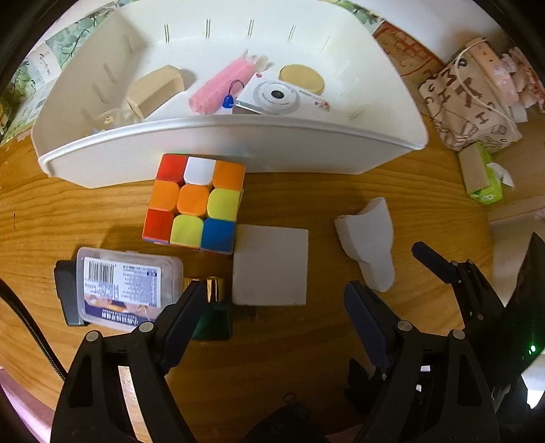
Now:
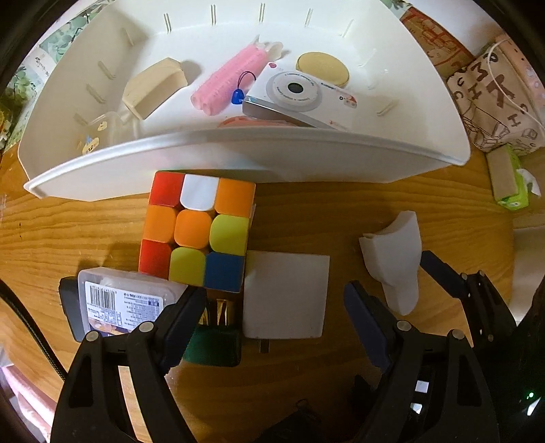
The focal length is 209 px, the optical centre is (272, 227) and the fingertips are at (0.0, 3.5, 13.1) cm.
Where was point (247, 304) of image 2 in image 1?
[236, 275]
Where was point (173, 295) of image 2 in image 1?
[172, 268]
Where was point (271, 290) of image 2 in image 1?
[258, 260]
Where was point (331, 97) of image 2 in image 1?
[307, 103]
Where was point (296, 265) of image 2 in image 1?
[278, 236]
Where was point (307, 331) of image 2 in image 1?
[291, 299]
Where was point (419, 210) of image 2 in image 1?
[388, 198]
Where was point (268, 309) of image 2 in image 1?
[255, 278]
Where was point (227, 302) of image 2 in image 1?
[217, 280]
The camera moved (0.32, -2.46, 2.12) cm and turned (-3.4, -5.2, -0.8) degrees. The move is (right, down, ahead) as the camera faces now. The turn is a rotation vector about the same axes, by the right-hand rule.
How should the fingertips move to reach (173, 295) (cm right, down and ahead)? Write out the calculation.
In image 1: (172, 268)
Lens distortion: too large to triangulate
Depth by eye ≈ 11.2 cm
Right of the camera ≈ -6.0 cm
Down from the camera ≈ 4.1 cm
From the fingertips = (right, down, depth) − fingertips = (-6.0, 4.1, 11.2) − (0.0, 3.5, 13.1) = (-6.0, 0.6, -1.9) cm
Between the fingers? no
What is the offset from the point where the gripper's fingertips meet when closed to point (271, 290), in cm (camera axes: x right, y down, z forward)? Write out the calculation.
In image 1: (258, 260)
Lens distortion: small
Without the rotation = (258, 260) rotated by (3.4, 5.2, 0.8) degrees = (277, 247)
Parallax in y = 247 − 290 = -43 px
Pixels from centre = 247 − 227 = 20 px
Depth = (focal length × move down − pixels from centre × move ahead) ÷ parallax = (209 × (-2.46) − 20 × 2.12) ÷ (-43) = (-514.14 − 42.4) ÷ (-43) = -556.54 ÷ (-43) = 12.9 cm
Right of the camera = (x − centre x) × depth ÷ focal length = (271 − 272) × 12.9 ÷ 209 = -0.1 cm
Down from the camera = (y − centre y) × depth ÷ focal length = (290 − 227) × 12.9 ÷ 209 = 3.9 cm
From the fingertips = (right, down, depth) − fingertips = (-0.1, 3.9, 12.9) − (0.0, 3.5, 13.1) = (-0.1, 0.4, -0.2) cm
Between the fingers? yes
